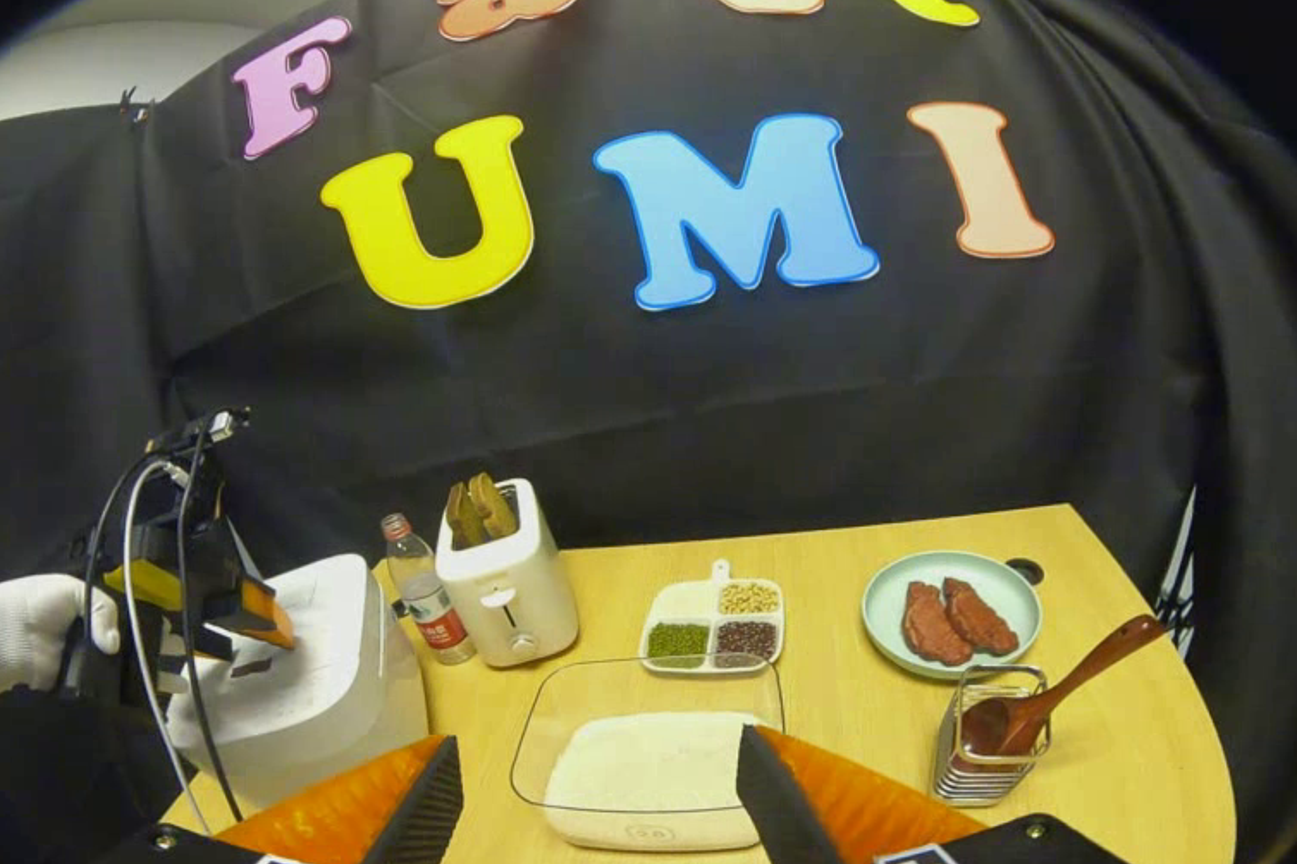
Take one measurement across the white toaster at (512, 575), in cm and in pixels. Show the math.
Real size ≈ 12.2 cm
Opposite edges: (451, 600), (558, 557)
Apparent size = √((558 − 451)² + (600 − 557)²) = 115 px
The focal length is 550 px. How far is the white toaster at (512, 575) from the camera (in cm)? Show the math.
Distance = focal length × real size ÷ apparent size = 550 × 12.2 ÷ 115 = 58.3 cm
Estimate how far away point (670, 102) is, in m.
0.543
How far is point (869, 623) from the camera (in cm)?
50.5
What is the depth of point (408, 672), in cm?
53.0
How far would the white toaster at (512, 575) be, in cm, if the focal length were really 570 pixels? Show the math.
Distance = focal length × real size ÷ apparent size = 570 × 12.2 ÷ 115 = 60.5 cm
